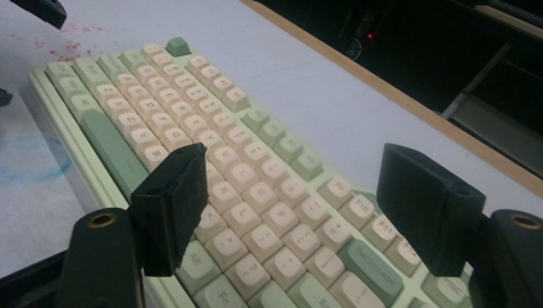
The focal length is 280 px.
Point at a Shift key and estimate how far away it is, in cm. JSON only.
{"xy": [363, 262], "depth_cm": 15.6}
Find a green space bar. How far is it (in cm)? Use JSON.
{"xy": [128, 173], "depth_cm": 16.3}
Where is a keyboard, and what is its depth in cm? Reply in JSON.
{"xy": [296, 245], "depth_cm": 15.7}
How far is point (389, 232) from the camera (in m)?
0.170
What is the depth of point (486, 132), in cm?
135.8
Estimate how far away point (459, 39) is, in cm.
132.7
